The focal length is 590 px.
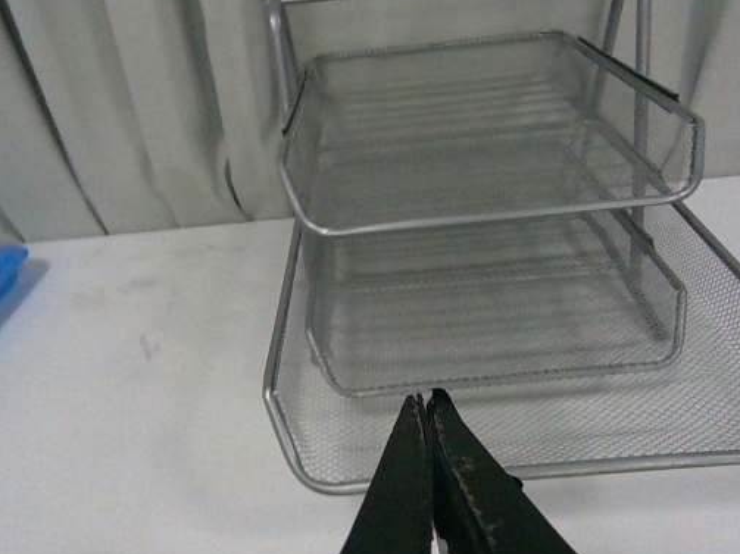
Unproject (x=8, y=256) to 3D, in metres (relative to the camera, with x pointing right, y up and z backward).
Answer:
(-0.412, 0.024, -0.651)

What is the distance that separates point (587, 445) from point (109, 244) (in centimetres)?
60.8

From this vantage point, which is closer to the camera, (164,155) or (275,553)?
(275,553)

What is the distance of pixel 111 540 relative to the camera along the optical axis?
1.216 ft

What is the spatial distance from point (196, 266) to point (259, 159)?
138 mm

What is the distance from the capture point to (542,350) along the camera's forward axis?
0.480 m

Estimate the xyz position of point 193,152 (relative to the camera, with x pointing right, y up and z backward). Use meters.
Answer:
(-0.194, 0.137, -0.636)

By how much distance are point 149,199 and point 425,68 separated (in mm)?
352

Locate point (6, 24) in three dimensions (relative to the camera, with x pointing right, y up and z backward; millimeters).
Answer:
(-365, 254, -571)

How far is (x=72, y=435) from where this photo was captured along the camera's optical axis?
449 mm

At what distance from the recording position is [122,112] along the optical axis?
618 mm

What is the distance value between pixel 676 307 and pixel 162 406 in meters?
0.385

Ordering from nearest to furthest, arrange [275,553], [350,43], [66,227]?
[275,553] < [350,43] < [66,227]

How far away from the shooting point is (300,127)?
45.5 cm

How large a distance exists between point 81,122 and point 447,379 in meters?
0.481

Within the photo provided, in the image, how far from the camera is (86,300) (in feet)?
1.987

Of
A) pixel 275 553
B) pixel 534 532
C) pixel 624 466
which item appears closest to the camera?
pixel 534 532

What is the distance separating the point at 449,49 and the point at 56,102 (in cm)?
41.7

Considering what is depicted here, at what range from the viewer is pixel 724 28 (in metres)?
0.584

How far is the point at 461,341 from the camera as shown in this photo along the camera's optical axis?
0.497m

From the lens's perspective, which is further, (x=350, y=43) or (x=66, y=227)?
(x=66, y=227)

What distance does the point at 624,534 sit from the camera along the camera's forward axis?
34.6 cm
